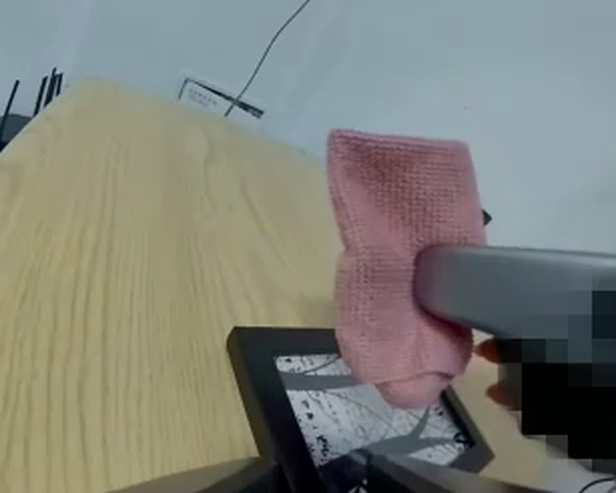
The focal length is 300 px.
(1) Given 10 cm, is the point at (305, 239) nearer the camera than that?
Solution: Nope.
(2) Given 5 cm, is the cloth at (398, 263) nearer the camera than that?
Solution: Nope.
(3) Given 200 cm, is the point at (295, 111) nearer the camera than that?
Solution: Yep.
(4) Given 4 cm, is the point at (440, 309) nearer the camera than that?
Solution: Nope.
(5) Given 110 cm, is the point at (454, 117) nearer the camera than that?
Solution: Yep.
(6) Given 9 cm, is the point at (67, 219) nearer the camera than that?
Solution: Nope.
